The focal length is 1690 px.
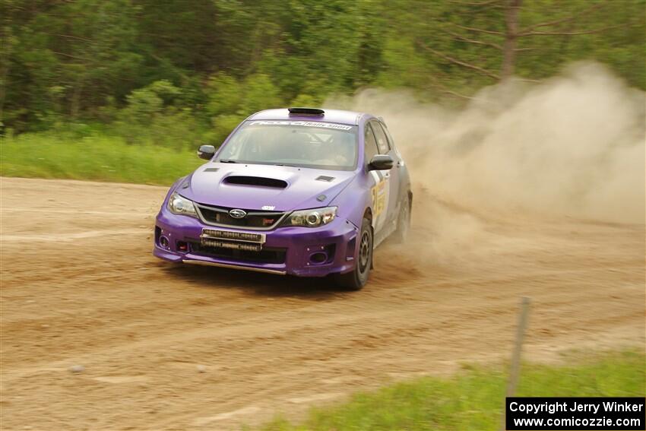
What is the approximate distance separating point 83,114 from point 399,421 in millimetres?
37778

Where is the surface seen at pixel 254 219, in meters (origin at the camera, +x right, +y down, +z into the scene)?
(-0.63, 0.03, 15.55)

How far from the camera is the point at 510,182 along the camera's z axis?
35031 millimetres

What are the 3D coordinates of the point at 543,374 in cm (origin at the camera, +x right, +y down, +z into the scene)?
(152, 110, 1166)

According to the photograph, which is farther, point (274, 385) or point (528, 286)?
point (528, 286)

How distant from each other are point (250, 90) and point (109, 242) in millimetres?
28838

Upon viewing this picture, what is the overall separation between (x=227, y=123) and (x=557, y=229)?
782 inches

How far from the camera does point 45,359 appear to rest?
11.4 meters

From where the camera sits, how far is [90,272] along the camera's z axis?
53.7ft

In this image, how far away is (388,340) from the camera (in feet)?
43.7

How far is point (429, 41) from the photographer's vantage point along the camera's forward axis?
1522 inches

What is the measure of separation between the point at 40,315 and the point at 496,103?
26.6 m

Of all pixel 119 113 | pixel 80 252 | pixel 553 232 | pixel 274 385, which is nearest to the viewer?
pixel 274 385

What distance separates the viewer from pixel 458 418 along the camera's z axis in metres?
9.76

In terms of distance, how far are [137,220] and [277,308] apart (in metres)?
7.57

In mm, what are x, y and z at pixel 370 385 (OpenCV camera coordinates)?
(314, 1122, 11195)

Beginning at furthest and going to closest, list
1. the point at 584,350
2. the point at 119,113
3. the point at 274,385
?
the point at 119,113 → the point at 584,350 → the point at 274,385

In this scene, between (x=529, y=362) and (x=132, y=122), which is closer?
(x=529, y=362)

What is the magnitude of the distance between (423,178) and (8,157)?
9.36m

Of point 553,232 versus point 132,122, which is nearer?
point 553,232

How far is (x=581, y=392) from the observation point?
35.8 feet

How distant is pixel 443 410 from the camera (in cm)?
995

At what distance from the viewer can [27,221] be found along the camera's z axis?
20328 mm
